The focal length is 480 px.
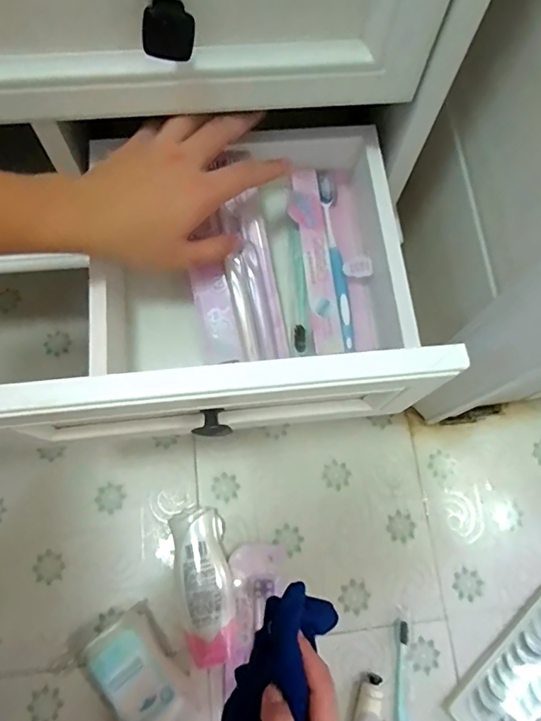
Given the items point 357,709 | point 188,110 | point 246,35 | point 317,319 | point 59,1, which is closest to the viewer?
point 59,1

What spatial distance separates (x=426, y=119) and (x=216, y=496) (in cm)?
48.2

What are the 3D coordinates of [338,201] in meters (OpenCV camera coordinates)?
(0.067, -0.156, 0.468)

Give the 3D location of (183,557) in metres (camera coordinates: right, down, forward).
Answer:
(-0.103, 0.235, 0.567)

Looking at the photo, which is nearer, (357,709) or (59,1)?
(59,1)

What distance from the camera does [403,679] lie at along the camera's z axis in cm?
56.0

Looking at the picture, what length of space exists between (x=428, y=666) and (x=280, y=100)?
628 millimetres

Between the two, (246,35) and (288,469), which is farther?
(288,469)

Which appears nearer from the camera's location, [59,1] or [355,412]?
[59,1]

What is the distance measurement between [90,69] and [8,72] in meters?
0.053

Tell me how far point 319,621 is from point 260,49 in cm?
45.5

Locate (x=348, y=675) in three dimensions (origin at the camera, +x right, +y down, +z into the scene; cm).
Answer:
(9.2, 37.4, 56.6)

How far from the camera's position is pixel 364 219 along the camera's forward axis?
46.2 centimetres

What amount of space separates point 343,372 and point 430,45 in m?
0.230

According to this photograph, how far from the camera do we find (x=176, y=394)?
303 millimetres

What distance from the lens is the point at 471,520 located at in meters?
0.621

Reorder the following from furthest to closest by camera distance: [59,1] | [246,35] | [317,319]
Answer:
[317,319]
[246,35]
[59,1]

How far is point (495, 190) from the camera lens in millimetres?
439

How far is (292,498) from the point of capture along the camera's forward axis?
2.062 feet

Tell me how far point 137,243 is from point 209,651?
0.467 metres

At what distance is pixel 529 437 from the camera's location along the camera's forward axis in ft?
2.169

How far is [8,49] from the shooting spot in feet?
0.982

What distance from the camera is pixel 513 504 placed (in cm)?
63.2
